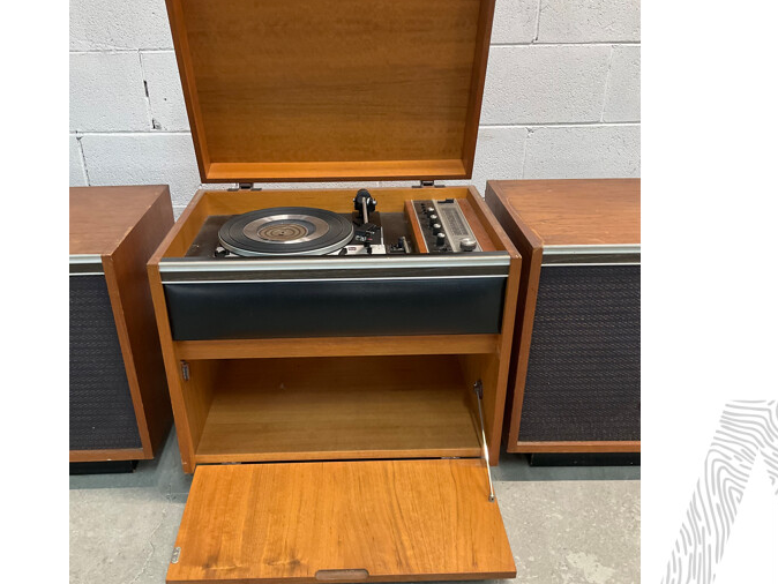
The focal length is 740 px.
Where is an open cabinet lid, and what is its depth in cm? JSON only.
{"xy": [339, 525], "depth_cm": 139.2}
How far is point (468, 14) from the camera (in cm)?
149.7
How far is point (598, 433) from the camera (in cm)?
156.3
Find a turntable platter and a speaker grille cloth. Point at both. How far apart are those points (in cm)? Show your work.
Turntable platter: at (286, 232), depth: about 154.9 cm
Speaker grille cloth: at (584, 357), depth: about 147.5 cm
Gap in the image plane: about 65.5 cm
Depth gap = 154.9 - 147.5 = 7.4 cm
Total distance = sqrt(gap in the image plane^2 + depth gap^2) = sqrt(65.5^2 + 7.4^2) = 65.9 cm
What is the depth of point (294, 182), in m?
1.723
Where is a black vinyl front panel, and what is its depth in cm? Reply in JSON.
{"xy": [334, 307], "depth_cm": 135.8}
